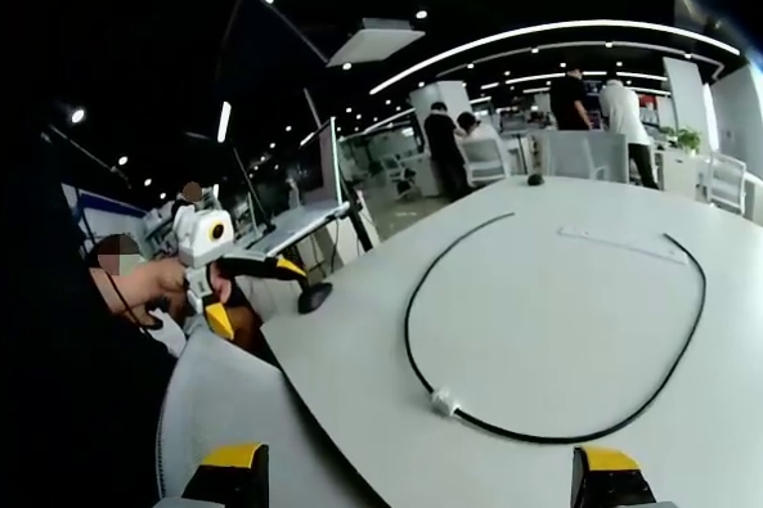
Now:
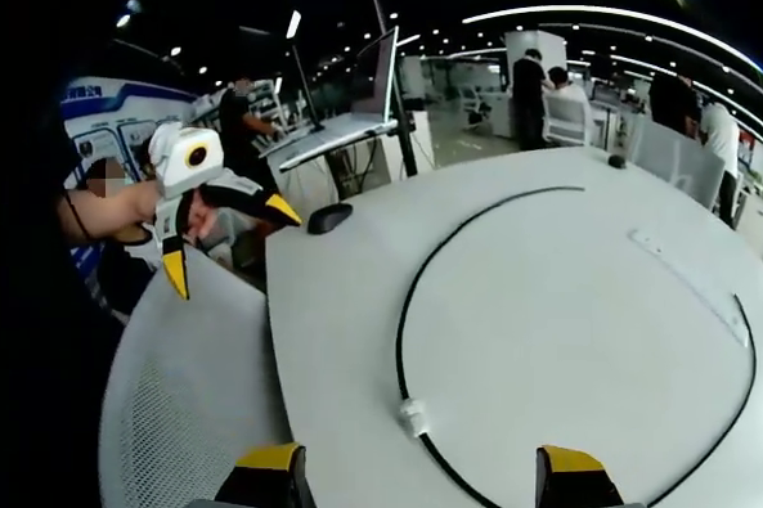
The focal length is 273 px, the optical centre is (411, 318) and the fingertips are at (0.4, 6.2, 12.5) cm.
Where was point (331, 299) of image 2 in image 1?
[341, 352]
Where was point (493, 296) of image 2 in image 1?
[470, 309]
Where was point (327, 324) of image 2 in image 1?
[345, 369]
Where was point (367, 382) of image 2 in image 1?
[396, 394]
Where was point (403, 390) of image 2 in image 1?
[428, 387]
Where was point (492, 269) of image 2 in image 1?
[462, 292]
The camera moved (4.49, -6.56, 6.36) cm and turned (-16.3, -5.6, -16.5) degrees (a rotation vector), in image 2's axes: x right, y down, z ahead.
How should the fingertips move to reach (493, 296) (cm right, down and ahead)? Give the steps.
Match in image 1: (470, 309)
Lens distortion: small
Without the rotation = (470, 309) rotated by (16.3, 5.6, 16.5) degrees = (513, 251)
Shift in y = 251 - 296 = -45 px
Pixels from centre = 251 - 318 = -67 px
Depth = (focal length × move down - pixels from centre × move ahead) / shift = (273 × (-6.56) - (-67) × 6.36) / (-45) = (-1790.88 - (-426.12)) / (-45) = -1364.76 / (-45) = 30.3 cm
Right of the camera ≈ 9.3 cm
Down from the camera ≈ -2.5 cm
From the fingertips = (right, down, depth) - fingertips = (9.3, -2.5, 30.3) - (0.4, 6.2, 12.5) = (8.9, -8.7, 17.8) cm
Is that point where the fingertips would close? no
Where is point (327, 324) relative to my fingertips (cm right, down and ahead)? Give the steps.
Match in image 1: (345, 369)
Lens distortion: small
Without the rotation = (345, 369) rotated by (16.3, 5.6, 16.5) degrees = (372, 275)
Shift in y = 275 - 324 = -49 px
Pixels from centre = 275 - 318 = -43 px
Depth = (focal length × move down - pixels from centre × move ahead) / shift = (273 × (-6.56) - (-43) × 6.36) / (-49) = (-1790.88 - (-273.48)) / (-49) = -1517.4 / (-49) = 31.0 cm
Right of the camera ≈ -9.9 cm
Down from the camera ≈ 0.8 cm
From the fingertips = (right, down, depth) - fingertips = (-9.9, 0.8, 31.0) - (0.4, 6.2, 12.5) = (-10.3, -5.4, 18.5) cm
Is that point where the fingertips would close? no
